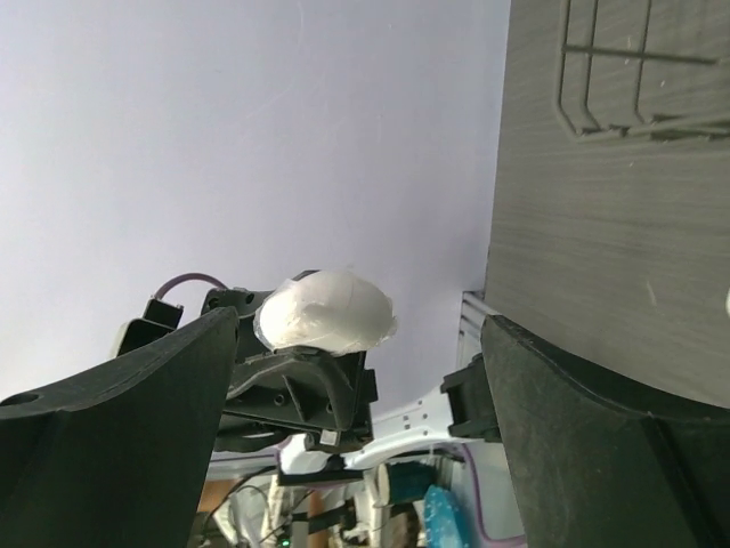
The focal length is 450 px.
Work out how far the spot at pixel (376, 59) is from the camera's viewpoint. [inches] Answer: 26.7
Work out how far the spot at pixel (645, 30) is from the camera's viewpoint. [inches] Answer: 15.6
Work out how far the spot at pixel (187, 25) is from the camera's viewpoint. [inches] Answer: 24.1
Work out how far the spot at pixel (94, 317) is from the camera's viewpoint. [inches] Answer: 26.4
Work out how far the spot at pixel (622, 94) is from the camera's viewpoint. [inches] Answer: 17.1
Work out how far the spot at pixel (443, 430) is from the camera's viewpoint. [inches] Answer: 18.8
